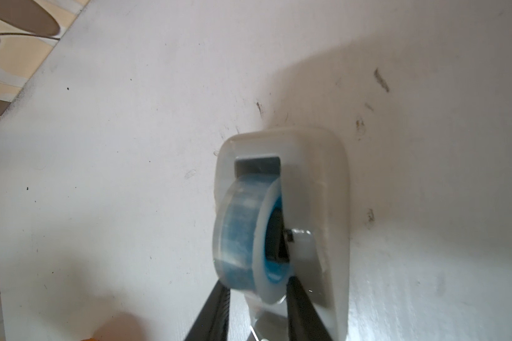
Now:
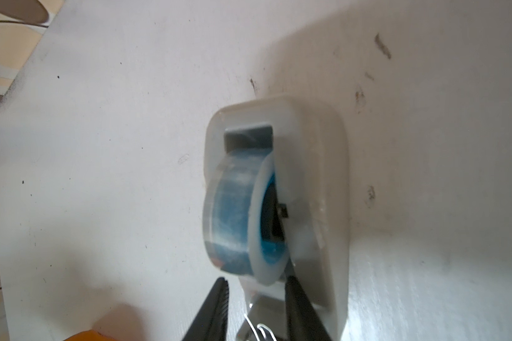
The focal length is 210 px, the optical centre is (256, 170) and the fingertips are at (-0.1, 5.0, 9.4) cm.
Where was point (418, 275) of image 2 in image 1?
[414, 295]
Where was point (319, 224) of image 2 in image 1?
[322, 249]
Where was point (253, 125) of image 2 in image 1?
[262, 155]
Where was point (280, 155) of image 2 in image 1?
[286, 184]
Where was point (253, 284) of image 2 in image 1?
[258, 302]
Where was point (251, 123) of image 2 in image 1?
[261, 153]
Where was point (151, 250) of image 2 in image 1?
[155, 261]
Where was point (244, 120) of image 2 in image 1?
[254, 150]
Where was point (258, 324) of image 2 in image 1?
[262, 340]
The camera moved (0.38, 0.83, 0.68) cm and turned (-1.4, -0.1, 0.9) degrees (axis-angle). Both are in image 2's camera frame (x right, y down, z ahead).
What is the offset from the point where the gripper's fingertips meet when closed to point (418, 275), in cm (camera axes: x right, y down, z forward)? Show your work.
Same point in image 1: (414, 295)
Lens distortion: small, but non-square pixels can throw off triangulation
Depth ≈ 9.9 cm
Right of the camera ≈ 7.7 cm
Down from the camera ≈ 4.7 cm
Offset = (right, down, depth) - fingertips = (7.7, 4.7, 9.9) - (-0.1, 5.0, 9.4) = (7.8, -0.3, 0.5) cm
Would closing now pinch that exact spot? no
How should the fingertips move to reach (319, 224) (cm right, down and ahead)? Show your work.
Same point in image 1: (322, 249)
Lens distortion: small
Without the rotation = (322, 249) rotated by (1.4, 0.1, -0.9) degrees = (323, 242)
Parallax in y = 242 - 224 = 18 px
Pixels from centre = 242 - 170 = 72 px
Depth = (focal length * move down - pixels from centre * move ahead) / parallax = (210 * 0.83 - 72 * 0.68) / 18 = (174.3 - 48.96) / 18 = 125.34 / 18 = 7.0 cm
Right of the camera = (x - centre x) * depth / focal length = (319 - 256) * 7.0 / 210 = 2.1 cm
Down from the camera = (y - centre y) * depth / focal length = (224 - 170) * 7.0 / 210 = 1.8 cm
Offset = (right, down, depth) - fingertips = (2.1, 1.8, 7.0) - (-0.1, 5.0, 9.4) = (2.2, -3.2, -2.4) cm
Would closing now pinch that exact spot? no
